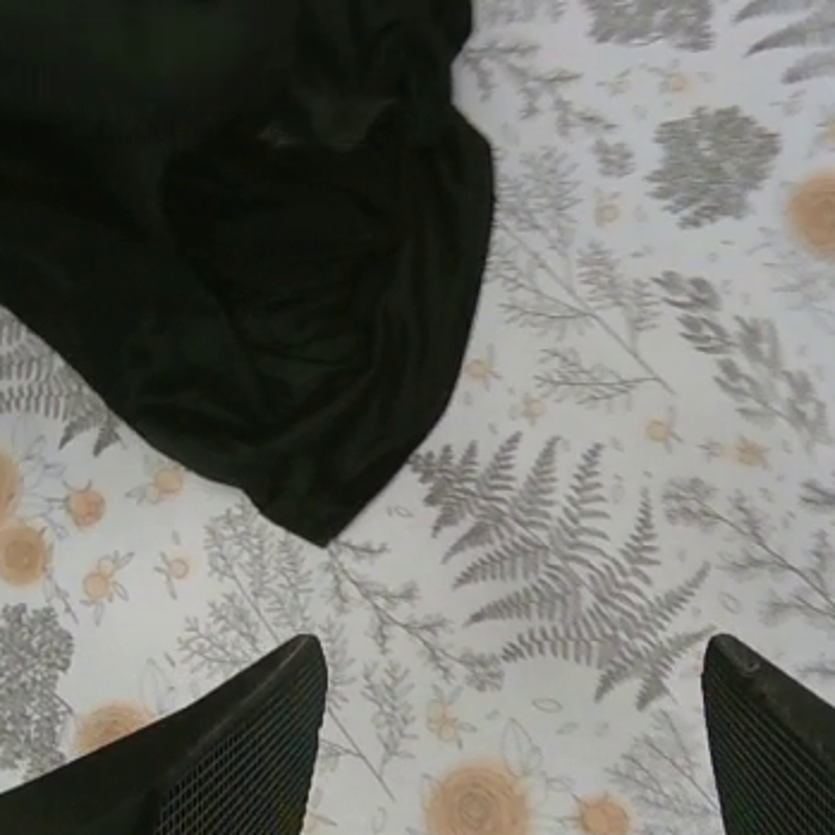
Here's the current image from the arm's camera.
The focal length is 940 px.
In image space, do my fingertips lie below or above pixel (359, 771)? above
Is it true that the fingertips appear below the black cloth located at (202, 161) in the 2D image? yes
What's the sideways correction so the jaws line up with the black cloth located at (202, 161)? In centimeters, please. left: 13.9
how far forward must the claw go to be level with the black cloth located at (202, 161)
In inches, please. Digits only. 12.1
